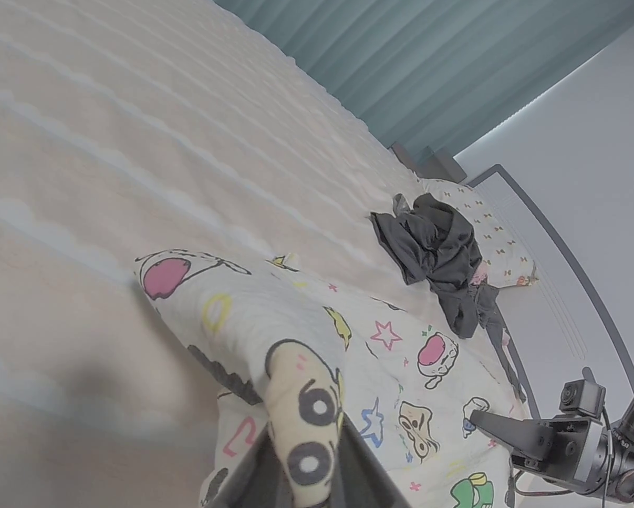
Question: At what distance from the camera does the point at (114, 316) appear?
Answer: The point at (114, 316) sits about 0.117 meters away.

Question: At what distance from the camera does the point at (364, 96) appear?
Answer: The point at (364, 96) sits about 1.379 meters away.

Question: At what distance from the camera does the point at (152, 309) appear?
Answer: The point at (152, 309) sits about 0.135 meters away.

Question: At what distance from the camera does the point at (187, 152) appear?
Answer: The point at (187, 152) sits about 0.230 meters away.

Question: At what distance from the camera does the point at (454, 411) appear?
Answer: The point at (454, 411) sits about 0.176 meters away.

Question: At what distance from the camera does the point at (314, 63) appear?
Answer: The point at (314, 63) sits about 1.212 meters away.

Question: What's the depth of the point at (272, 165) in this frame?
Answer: It's 0.333 meters away.

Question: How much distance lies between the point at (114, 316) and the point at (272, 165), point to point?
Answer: About 0.263 meters, straight-line.

